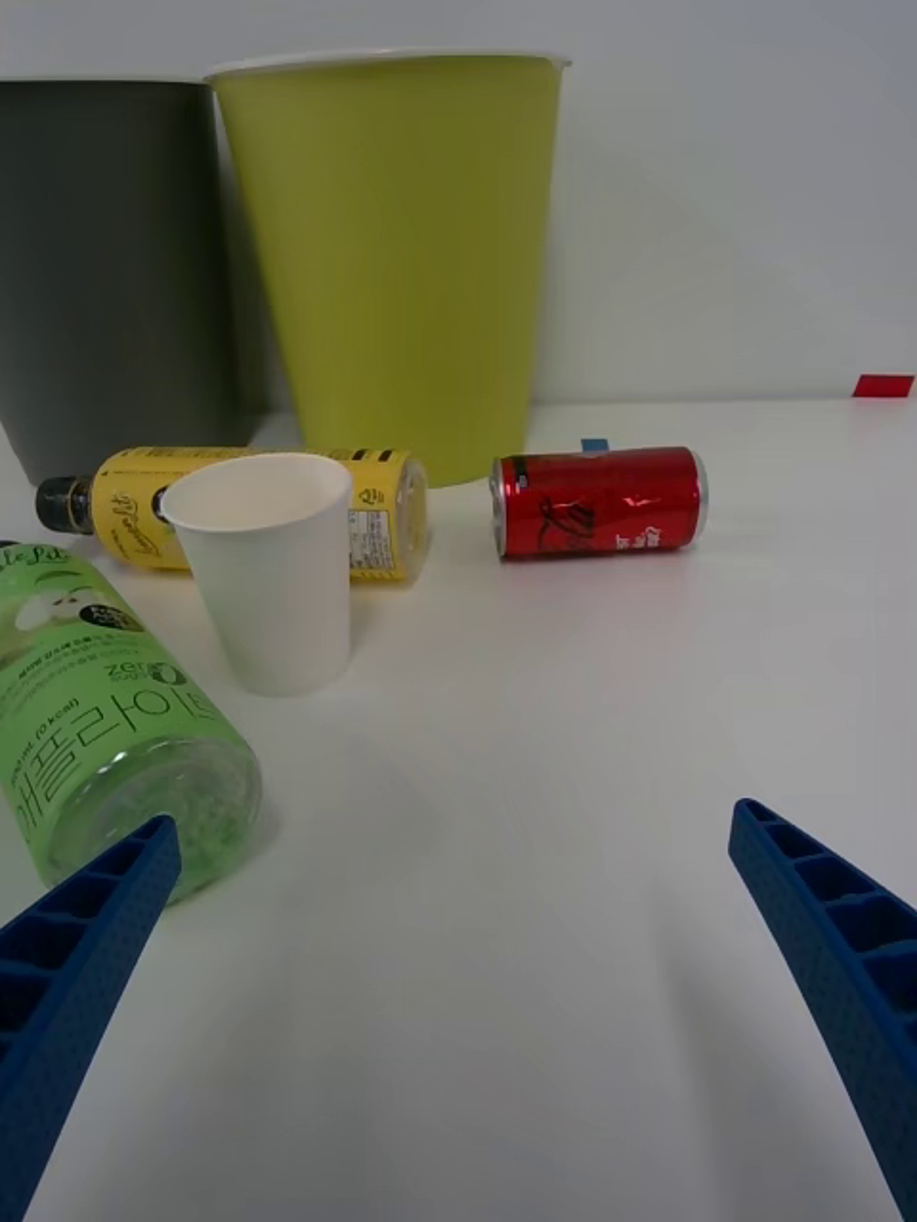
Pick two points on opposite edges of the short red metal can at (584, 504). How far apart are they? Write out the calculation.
True size ≈ 10.8 cm
Edges: (493, 511), (708, 496)
Size in pixels = sqrt((708 - 493)^2 + (511 - 496)^2) = 216 px
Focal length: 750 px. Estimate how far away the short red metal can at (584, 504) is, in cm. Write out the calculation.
Depth = focal length * true size / size in pixels = 750 * 10.8 / 216 = 37.5 cm
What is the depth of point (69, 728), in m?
0.202
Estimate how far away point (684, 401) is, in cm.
61.7
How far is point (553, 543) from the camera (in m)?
0.381
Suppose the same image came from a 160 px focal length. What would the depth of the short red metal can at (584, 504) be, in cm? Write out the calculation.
Depth = focal length * true size / size in pixels = 160 * 10.8 / 216 = 8.0 cm
